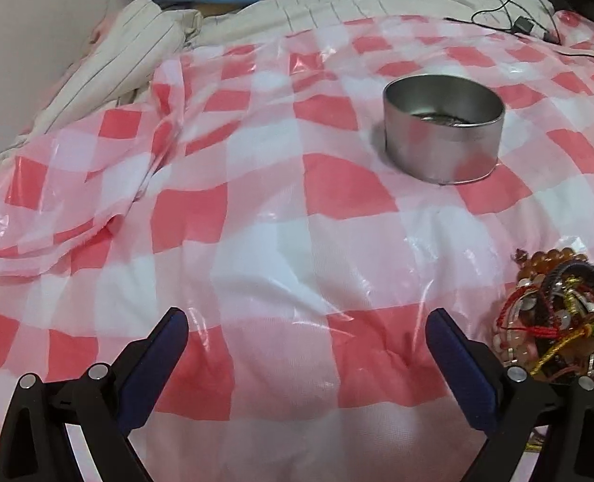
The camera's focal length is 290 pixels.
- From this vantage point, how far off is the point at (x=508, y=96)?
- The camera is 8.8 in from the point at (x=508, y=96).
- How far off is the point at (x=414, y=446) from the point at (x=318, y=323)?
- approx 3.0 in
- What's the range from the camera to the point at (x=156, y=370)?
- The camera is 3.3 in from the point at (x=156, y=370).
